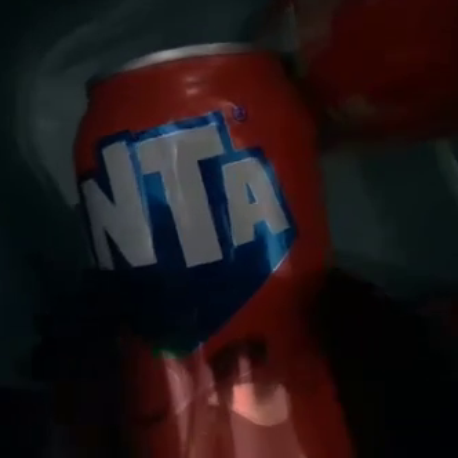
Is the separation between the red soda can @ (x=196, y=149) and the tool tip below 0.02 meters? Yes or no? No.
